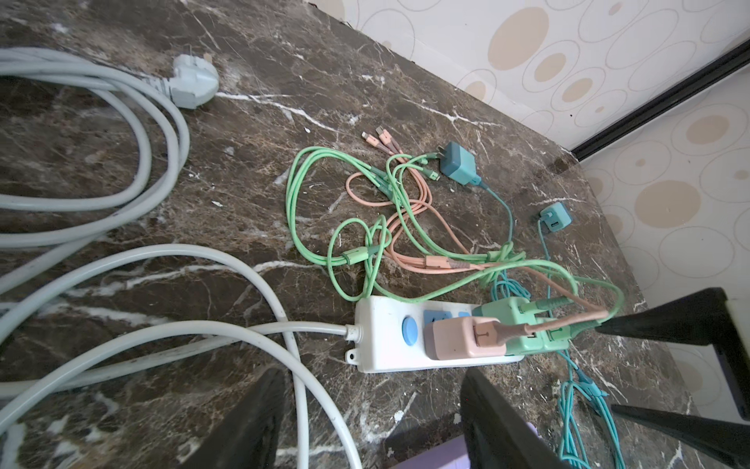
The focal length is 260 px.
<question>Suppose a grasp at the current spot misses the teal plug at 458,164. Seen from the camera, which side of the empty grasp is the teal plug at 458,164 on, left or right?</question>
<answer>Right.</answer>
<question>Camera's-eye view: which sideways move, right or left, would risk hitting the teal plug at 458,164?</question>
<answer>Right.</answer>
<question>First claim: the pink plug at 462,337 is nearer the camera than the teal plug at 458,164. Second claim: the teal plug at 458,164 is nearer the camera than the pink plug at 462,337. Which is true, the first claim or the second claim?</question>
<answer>The first claim.</answer>
